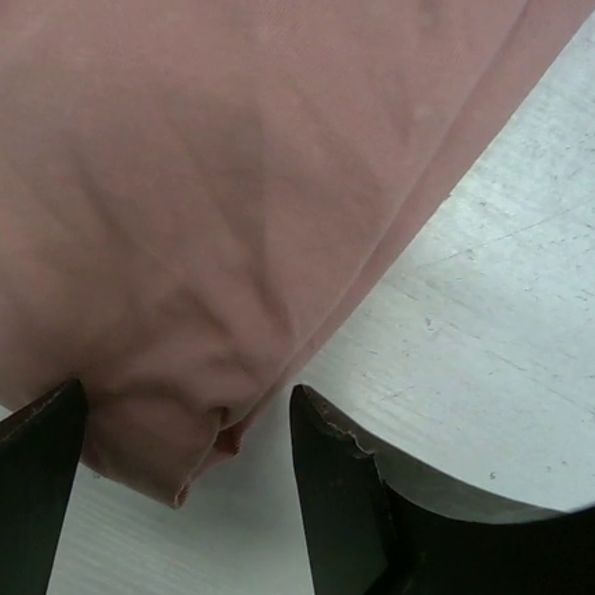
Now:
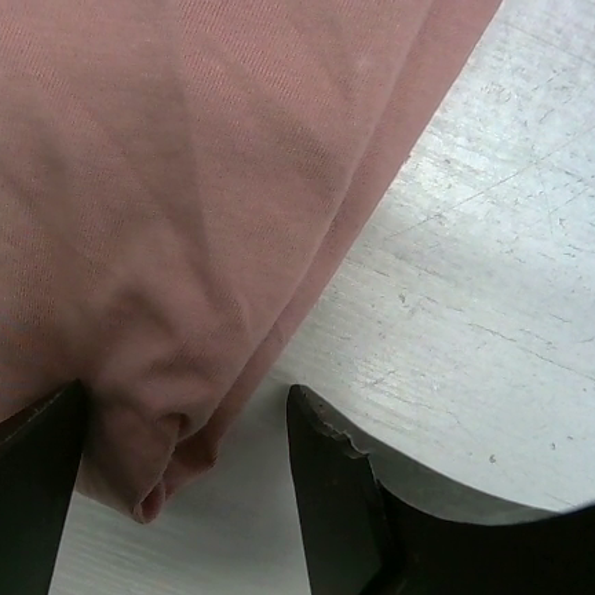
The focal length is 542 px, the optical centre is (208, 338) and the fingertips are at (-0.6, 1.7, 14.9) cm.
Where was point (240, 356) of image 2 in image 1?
[284, 358]
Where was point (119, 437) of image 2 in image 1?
[154, 427]
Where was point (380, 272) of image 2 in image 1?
[411, 296]
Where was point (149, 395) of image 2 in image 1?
[198, 388]
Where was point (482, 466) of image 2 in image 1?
[483, 480]
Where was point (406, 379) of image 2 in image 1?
[423, 395]
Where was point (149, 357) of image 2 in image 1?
[194, 353]
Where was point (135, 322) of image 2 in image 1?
[185, 321]
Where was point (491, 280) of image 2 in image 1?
[509, 313]
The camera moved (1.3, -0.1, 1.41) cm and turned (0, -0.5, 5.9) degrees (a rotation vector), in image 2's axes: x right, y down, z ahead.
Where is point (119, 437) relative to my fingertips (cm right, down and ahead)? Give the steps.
Match in image 1: (154, 427)
Lens distortion: small
Without the rotation = (154, 427) rotated by (0, 0.5, -5.9) degrees = (168, 432)
Disparity in x = 168 - 119 = 49 px
Pixels from centre = 168 - 208 = -40 px
Depth = (focal length * move right - pixels from centre * move ahead) / disparity = (542 * 1.3 - (-40) * 1.41) / 49 = (704.6 - (-56.4)) / 49 = 761 / 49 = 15.5 cm
Right of the camera = (x - centre x) * depth / focal length = (119 - 208) * 15.5 / 542 = -2.5 cm
Down from the camera = (y - centre y) * depth / focal length = (437 - 338) * 15.5 / 542 = 2.8 cm
Offset = (right, down, depth) - fingertips = (-2.5, 2.8, 15.5) - (-0.6, 1.7, 14.9) = (-1.9, 1.1, 0.6) cm
Between the fingers? maybe
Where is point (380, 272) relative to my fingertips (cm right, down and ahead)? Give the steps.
Match in image 1: (411, 296)
Lens distortion: small
Without the rotation = (411, 296) rotated by (0, 0.5, -5.9) degrees = (411, 275)
Disparity in x = 411 - 380 = 31 px
Pixels from centre = 411 - 208 = 203 px
Depth = (focal length * move right - pixels from centre * move ahead) / disparity = (542 * 1.3 - 203 * 1.41) / 31 = (704.6 - 286.23) / 31 = 418.37 / 31 = 13.5 cm
Right of the camera = (x - centre x) * depth / focal length = (380 - 208) * 13.5 / 542 = 4.3 cm
Down from the camera = (y - centre y) * depth / focal length = (272 - 338) * 13.5 / 542 = -1.6 cm
Offset = (right, down, depth) - fingertips = (4.3, -1.6, 13.5) - (-0.6, 1.7, 14.9) = (4.9, -3.3, -1.4) cm
Between the fingers? no
